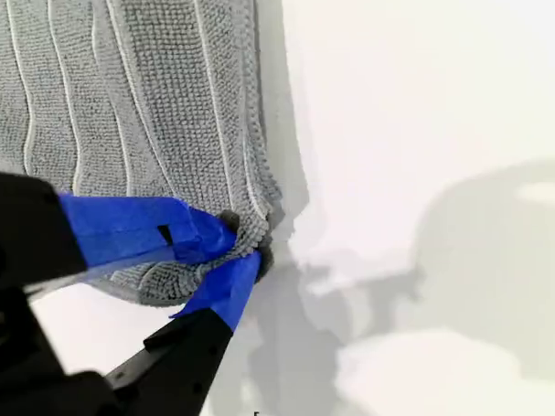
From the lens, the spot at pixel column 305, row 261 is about 14.1 cm away.
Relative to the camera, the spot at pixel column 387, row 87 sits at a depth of 11.7 cm.
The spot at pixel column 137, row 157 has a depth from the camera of 13.8 cm.
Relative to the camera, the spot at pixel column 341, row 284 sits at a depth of 13.9 cm.
